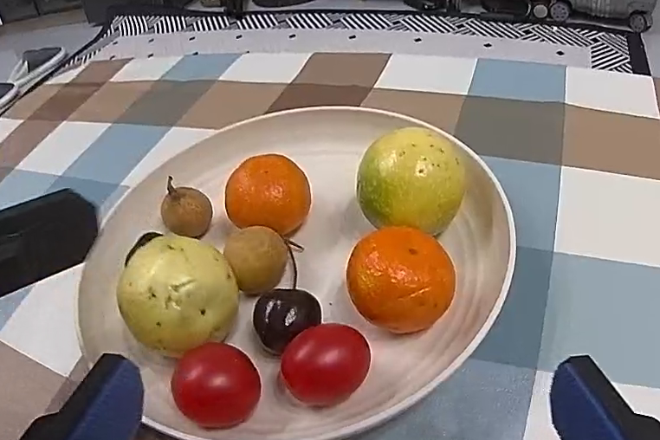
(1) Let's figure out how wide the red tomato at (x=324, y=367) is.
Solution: 3.7 centimetres
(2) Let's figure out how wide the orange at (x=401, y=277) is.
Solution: 4.7 centimetres
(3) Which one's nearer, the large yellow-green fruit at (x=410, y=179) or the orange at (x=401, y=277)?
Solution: the orange
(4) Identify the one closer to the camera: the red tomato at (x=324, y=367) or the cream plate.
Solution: the red tomato
